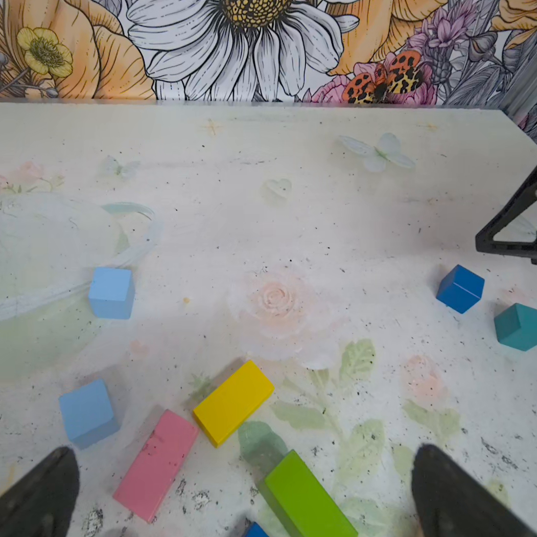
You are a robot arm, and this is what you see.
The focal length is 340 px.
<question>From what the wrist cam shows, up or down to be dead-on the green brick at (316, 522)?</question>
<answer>down</answer>
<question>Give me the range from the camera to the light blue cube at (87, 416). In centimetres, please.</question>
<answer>23.0 cm</answer>
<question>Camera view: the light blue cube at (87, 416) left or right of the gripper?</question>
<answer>left</answer>
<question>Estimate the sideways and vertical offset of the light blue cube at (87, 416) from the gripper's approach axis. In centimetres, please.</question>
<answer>left 10.5 cm, down 9.6 cm</answer>
